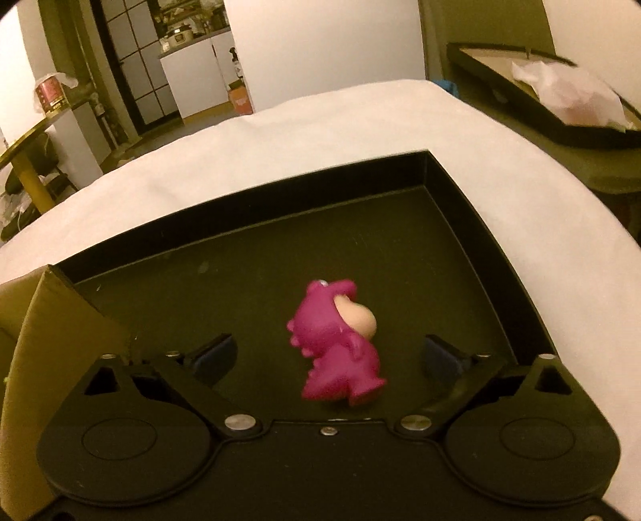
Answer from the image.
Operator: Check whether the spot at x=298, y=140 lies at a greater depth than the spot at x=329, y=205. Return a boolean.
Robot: true
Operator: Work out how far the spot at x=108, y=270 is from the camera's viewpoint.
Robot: 225 millimetres
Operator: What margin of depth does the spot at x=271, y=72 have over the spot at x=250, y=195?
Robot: 907 millimetres
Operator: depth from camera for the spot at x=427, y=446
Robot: 48 millimetres
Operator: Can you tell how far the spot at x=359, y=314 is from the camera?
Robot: 119 millimetres
